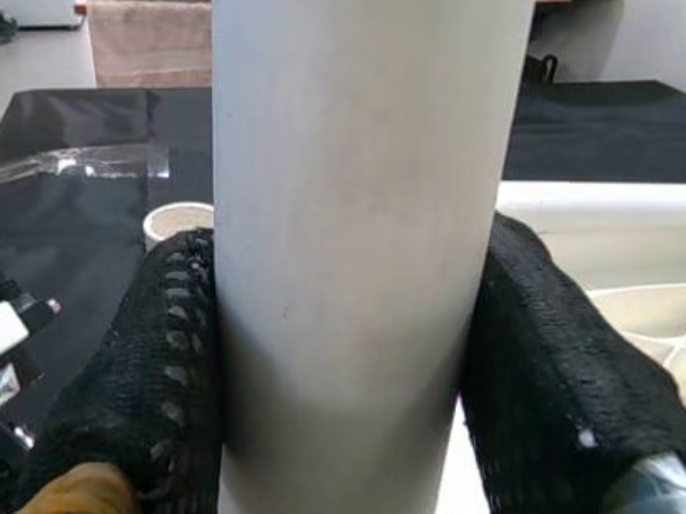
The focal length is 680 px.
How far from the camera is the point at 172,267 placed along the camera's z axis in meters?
0.08

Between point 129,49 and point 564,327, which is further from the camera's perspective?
point 129,49

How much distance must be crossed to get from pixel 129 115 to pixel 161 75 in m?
0.43

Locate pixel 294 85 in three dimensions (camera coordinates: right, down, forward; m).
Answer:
(-0.005, -0.016, 0.061)

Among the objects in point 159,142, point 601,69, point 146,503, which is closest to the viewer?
point 146,503

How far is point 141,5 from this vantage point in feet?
3.29

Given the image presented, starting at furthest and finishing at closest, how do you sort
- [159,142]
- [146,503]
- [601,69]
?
1. [601,69]
2. [159,142]
3. [146,503]

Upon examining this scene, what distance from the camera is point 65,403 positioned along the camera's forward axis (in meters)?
0.06

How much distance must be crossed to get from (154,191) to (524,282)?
49.3 centimetres

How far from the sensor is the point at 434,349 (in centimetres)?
7.5

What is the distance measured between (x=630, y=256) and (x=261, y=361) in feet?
1.35

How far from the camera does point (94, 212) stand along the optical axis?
0.49m

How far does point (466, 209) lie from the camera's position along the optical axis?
6.9 cm

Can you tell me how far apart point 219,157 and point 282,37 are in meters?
0.02

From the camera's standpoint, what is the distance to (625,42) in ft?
2.97

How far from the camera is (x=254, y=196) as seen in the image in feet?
0.22

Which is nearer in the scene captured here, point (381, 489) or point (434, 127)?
point (434, 127)

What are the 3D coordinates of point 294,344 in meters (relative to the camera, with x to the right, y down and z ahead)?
(-0.005, 0.009, 0.071)

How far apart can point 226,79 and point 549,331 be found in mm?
40

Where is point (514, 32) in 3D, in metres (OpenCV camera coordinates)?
(0.016, -0.021, 0.065)

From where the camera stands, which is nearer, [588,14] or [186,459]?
[186,459]

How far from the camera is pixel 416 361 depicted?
2.93 inches
